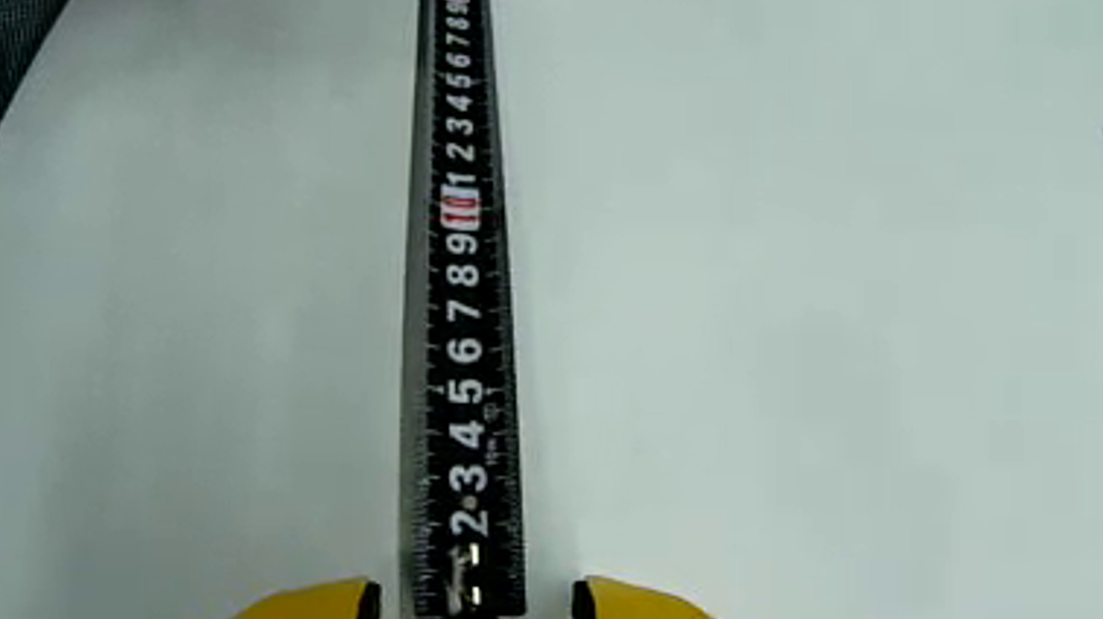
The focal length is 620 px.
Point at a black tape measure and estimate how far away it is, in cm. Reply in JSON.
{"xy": [465, 567], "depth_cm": 11.5}
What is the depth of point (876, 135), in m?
0.182
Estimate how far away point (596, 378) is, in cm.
14.9
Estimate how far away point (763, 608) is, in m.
0.122
